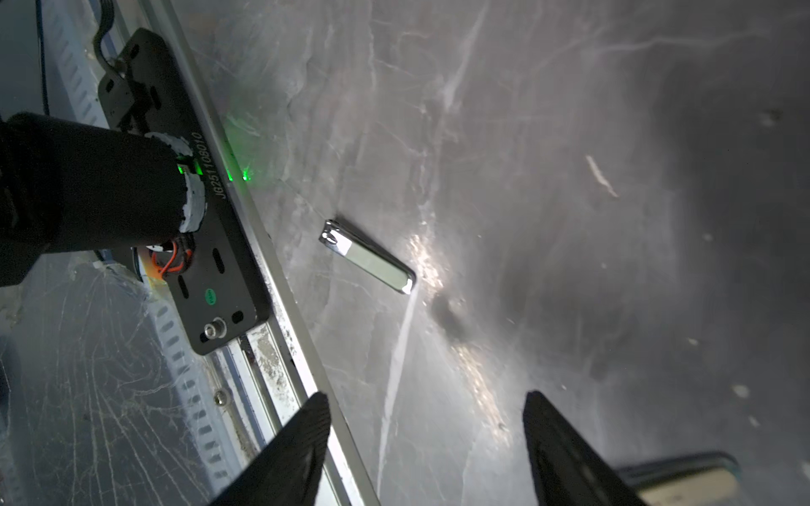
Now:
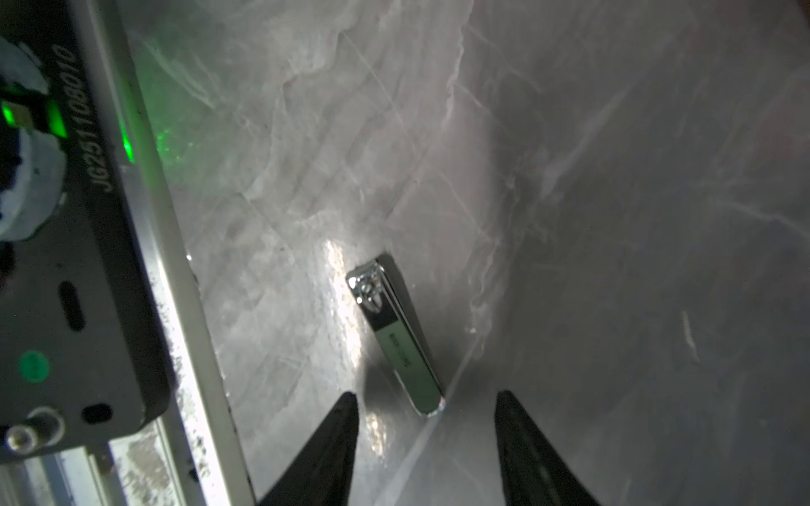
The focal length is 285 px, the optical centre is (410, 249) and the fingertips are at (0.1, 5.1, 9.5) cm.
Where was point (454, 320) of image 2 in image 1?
[410, 219]
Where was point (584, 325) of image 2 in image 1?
[504, 193]
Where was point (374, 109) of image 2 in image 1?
[332, 98]
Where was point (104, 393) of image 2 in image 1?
[238, 305]
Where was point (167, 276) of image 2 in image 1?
[256, 238]
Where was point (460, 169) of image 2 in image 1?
[389, 114]
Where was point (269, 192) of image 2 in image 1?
[292, 172]
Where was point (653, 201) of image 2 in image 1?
[532, 76]
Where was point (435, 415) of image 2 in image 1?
[413, 290]
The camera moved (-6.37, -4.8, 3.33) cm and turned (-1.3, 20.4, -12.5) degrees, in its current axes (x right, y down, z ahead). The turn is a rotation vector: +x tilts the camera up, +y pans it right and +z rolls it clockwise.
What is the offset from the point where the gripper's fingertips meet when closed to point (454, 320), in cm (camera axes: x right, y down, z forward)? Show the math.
In image 1: (410, 219)
Lens distortion: small
Without the rotation = (410, 219) rotated by (1.3, -20.4, 12.5) degrees = (313, 200)
Disparity in x = 313 − 454 = -141 px
Pixels from centre = 313 − 410 = -97 px
Depth = (focal length × move right − pixels from centre × move ahead) / disparity = (285 × (-6.37) − (-97) × 3.33) / (-141) = (-1815.45 − (-323.01)) / (-141) = -1492.44 / (-141) = 10.6 cm
Right of the camera ≈ 1.7 cm
Down from the camera ≈ 2.5 cm
Offset = (right, down, depth) − fingertips = (1.7, 2.5, 10.6) − (0.1, 5.1, 9.5) = (1.6, -2.6, 1.1) cm
Between the fingers? no
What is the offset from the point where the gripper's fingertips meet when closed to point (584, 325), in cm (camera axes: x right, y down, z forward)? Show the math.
In image 1: (504, 193)
Lens distortion: small
Without the rotation = (504, 193) rotated by (1.3, -20.4, 12.5) degrees = (410, 199)
Disparity in x = 410 − 584 = -174 px
Pixels from centre = 410 − 410 = 0 px
Depth = (focal length × move right − pixels from centre × move ahead) / disparity = (285 × (-6.37) − 0 × 3.33) / (-174) = (-1815.45 − 0) / (-174) = -1815.45 / (-174) = 10.4 cm
Right of the camera ≈ 6.3 cm
Down from the camera ≈ 2.6 cm
Offset = (right, down, depth) − fingertips = (6.3, 2.6, 10.4) − (0.1, 5.1, 9.5) = (6.2, -2.5, 0.9) cm
Between the fingers? no
